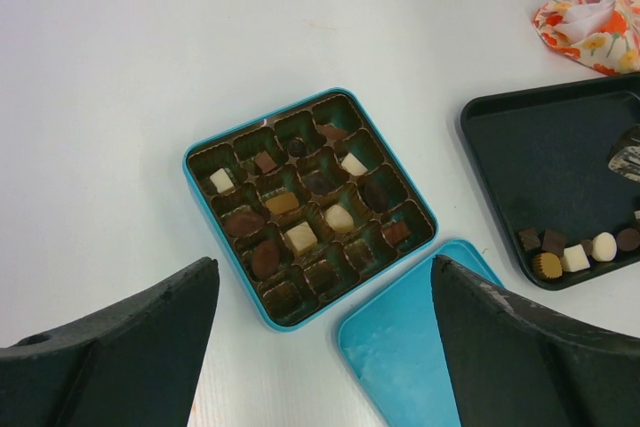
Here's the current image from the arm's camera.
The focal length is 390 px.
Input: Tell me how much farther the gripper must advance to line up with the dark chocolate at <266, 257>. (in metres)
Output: 0.113
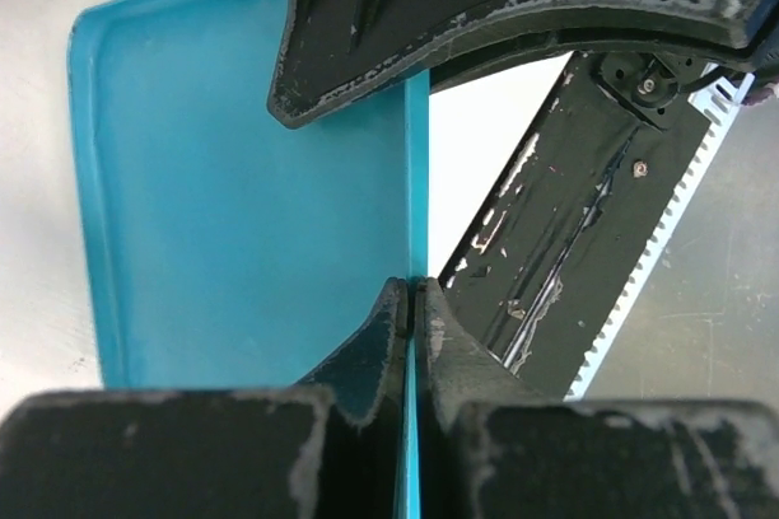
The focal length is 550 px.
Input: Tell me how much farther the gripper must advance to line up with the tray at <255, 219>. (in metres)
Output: 0.035
